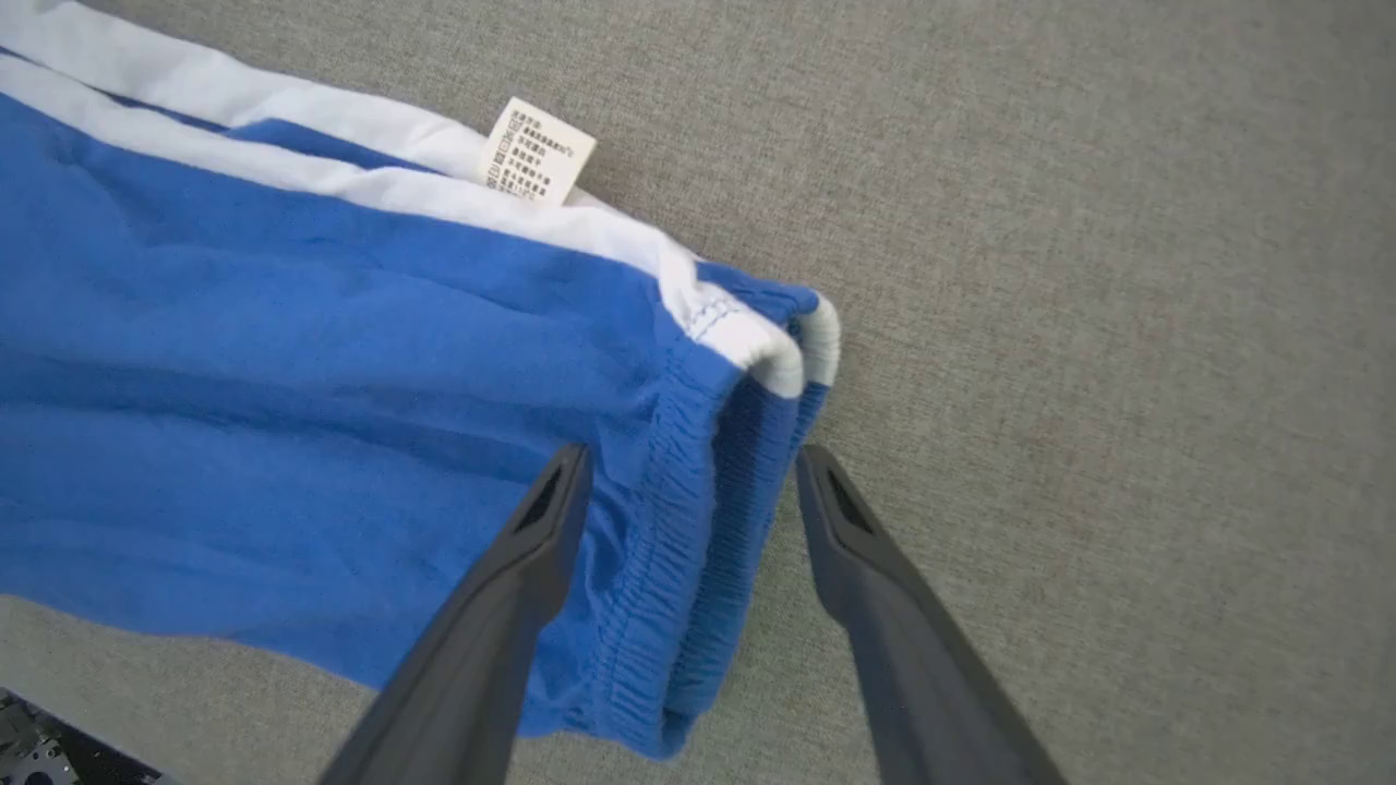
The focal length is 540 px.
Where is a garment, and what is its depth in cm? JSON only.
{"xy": [322, 334], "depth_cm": 12.7}
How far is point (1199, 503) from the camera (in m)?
0.148
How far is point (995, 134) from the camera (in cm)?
15.9
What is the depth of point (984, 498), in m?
0.147
